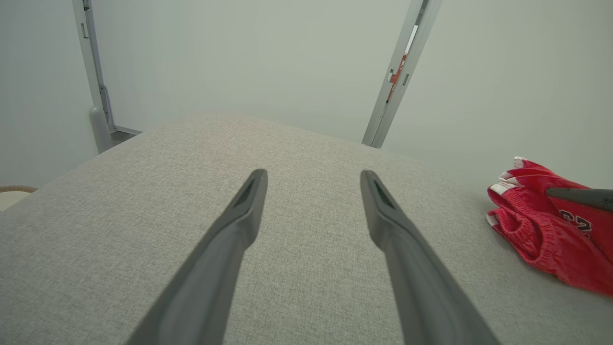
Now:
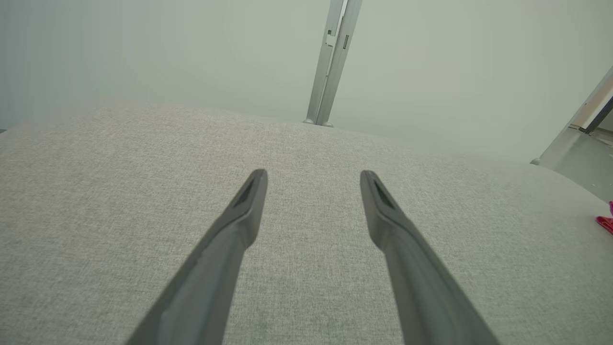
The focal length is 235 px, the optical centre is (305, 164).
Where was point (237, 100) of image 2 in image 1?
[304, 122]
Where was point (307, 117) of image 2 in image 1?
[362, 142]
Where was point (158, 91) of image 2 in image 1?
[243, 110]
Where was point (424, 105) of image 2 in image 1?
[478, 141]
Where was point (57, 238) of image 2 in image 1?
[213, 196]
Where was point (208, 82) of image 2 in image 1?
[283, 105]
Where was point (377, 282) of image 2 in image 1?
hidden
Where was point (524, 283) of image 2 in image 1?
[555, 292]
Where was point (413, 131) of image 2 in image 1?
[465, 165]
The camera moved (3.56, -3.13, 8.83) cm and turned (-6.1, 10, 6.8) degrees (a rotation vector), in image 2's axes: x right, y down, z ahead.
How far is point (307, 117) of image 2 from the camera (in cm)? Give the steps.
Same point in image 1: (362, 142)
Lens distortion: small
Corrected for the turn = (362, 142) rotated by (6.1, -10, -6.8) degrees = (316, 113)
Shift in x = 316 - 307 = 9 px, too small to triangulate
Estimated depth ≈ 74.9 cm
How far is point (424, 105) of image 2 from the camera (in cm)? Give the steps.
Same point in image 1: (478, 141)
Lens distortion: small
Corrected for the turn = (478, 141) rotated by (6.1, -10, -6.8) degrees = (419, 103)
Shift in x = 419 - 424 = -5 px, too small to triangulate
Estimated depth ≈ 76.4 cm
